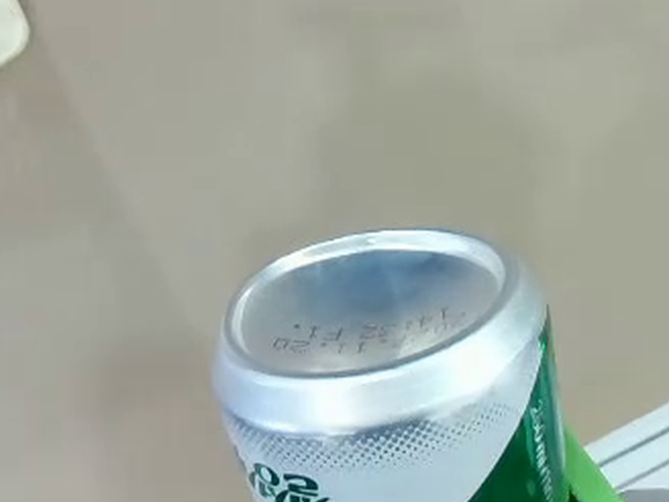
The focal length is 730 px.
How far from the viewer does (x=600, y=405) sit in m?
0.434

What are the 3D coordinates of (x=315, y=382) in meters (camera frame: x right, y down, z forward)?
(-0.003, 0.017, 0.094)

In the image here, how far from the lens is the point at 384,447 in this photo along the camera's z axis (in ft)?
0.303

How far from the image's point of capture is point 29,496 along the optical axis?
442 mm

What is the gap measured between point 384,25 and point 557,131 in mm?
113

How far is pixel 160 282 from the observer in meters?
0.411

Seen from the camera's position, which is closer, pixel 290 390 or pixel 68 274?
pixel 290 390

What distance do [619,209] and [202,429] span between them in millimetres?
280

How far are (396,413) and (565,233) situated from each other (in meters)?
0.343

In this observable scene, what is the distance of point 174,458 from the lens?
17.18 inches

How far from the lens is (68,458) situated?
435mm

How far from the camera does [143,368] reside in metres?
0.422

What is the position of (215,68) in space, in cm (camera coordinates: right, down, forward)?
(-6.5, -9.8, 38.4)

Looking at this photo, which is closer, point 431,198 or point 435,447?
point 435,447

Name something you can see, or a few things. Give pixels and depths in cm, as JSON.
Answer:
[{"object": "bare tabletop", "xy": [547, 39], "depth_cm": 38.3}, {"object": "can", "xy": [415, 490], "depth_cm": 9.4}]

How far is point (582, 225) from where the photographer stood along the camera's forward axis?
16.08 inches
